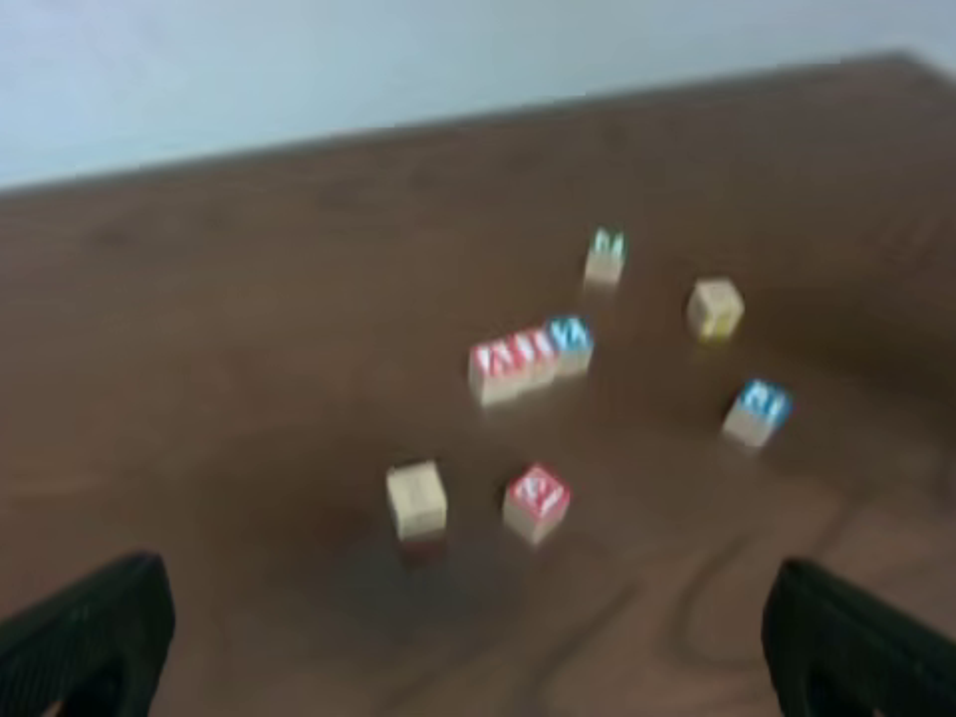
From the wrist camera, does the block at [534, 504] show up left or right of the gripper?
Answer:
right
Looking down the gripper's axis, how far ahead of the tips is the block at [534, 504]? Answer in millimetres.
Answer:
around 237 millimeters
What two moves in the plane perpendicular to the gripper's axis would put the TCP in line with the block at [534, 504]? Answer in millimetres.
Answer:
right: 43 millimeters, then down: 175 millimeters
